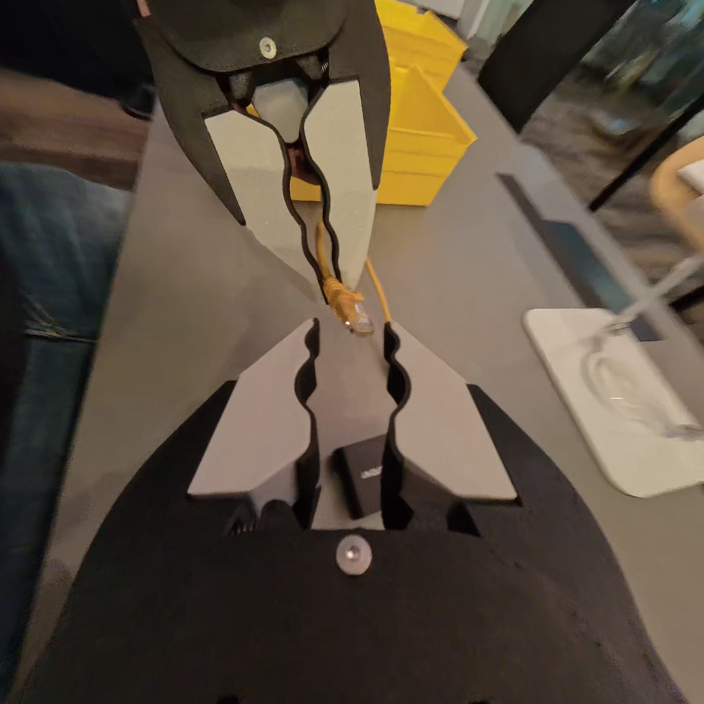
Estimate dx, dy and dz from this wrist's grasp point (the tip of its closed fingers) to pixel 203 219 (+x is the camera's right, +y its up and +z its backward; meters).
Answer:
(-0.170, 0.137, -0.184)

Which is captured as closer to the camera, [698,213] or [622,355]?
[698,213]

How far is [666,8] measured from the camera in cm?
353.6

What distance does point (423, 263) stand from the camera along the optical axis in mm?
392

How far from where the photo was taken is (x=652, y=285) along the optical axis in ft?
6.040

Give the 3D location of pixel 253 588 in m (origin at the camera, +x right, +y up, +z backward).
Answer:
(-0.015, -0.037, -0.046)

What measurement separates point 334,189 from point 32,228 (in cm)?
32.6

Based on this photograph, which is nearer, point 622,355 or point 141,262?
point 141,262

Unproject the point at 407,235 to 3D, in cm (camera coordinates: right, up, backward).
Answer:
(7.8, 16.3, -41.3)

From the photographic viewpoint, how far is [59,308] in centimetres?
26.2

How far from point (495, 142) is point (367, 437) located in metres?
0.728

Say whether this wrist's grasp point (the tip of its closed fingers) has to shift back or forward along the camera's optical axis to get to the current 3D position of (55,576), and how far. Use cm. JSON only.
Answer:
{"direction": "forward", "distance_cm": 2.2}

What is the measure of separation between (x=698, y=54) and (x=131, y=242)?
667.8 centimetres

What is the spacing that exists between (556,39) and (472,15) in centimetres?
432.0

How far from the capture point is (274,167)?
129 mm

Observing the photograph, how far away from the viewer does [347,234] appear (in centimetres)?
14.5

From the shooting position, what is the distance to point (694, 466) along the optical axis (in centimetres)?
32.1

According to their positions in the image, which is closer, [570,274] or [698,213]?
[698,213]

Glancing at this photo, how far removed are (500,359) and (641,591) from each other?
0.224 metres

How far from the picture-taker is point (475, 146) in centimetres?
61.5

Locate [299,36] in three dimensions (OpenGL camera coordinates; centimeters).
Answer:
(-2.0, 11.8, -11.0)

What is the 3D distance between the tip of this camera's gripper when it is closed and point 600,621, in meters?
0.127

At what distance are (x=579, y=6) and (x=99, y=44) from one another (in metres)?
1.355

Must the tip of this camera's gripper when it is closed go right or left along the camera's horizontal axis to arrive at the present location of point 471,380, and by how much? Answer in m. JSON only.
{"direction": "right", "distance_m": 0.127}

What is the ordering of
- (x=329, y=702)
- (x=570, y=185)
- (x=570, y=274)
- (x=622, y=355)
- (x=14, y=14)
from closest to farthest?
(x=329, y=702), (x=14, y=14), (x=622, y=355), (x=570, y=274), (x=570, y=185)

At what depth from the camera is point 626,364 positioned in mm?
375

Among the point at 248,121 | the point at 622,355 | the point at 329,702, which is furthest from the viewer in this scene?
the point at 622,355
